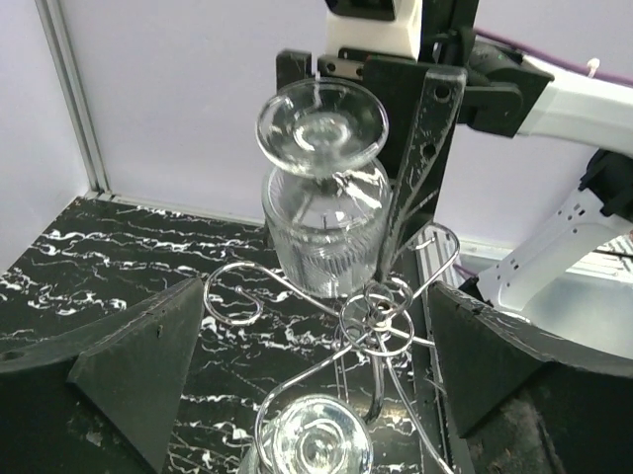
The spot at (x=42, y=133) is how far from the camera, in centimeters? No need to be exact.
68 centimeters
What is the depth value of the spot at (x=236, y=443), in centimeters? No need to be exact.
51 centimeters
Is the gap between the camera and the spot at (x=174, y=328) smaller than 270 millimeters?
yes
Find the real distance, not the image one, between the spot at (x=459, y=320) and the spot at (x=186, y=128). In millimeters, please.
770 millimeters
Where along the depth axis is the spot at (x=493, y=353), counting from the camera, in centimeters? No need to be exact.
9 centimeters
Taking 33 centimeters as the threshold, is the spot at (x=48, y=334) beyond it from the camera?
yes
